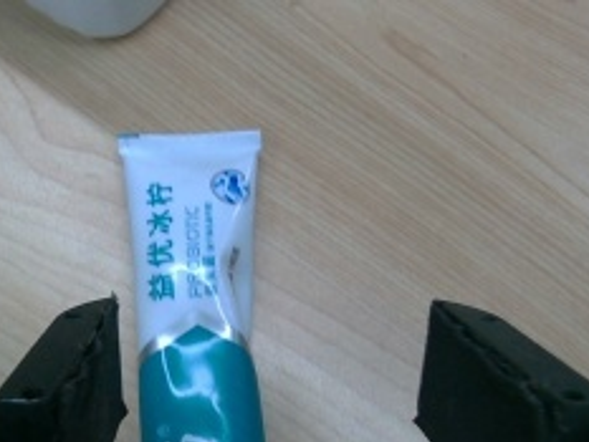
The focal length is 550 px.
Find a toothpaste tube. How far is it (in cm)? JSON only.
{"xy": [190, 170], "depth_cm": 16.9}
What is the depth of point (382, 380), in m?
0.172
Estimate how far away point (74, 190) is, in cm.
18.0
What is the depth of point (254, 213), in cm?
17.1
